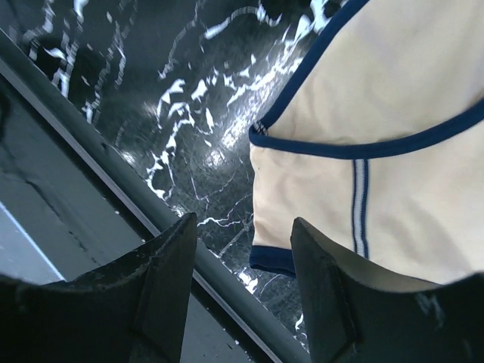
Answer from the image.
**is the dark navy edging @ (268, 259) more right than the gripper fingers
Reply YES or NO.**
YES

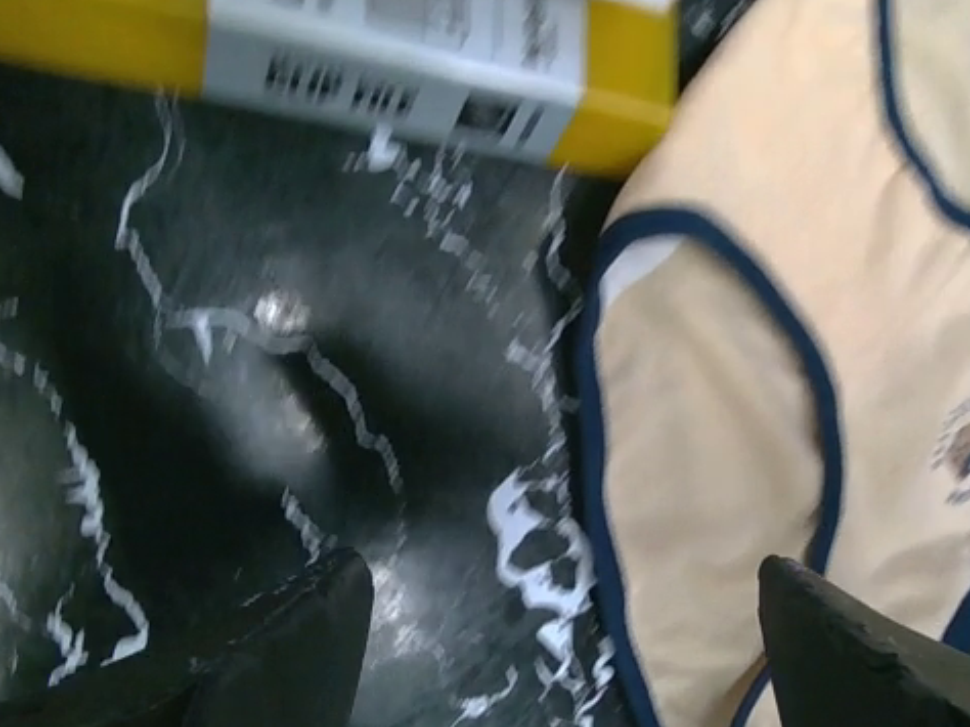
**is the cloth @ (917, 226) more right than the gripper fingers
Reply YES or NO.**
YES

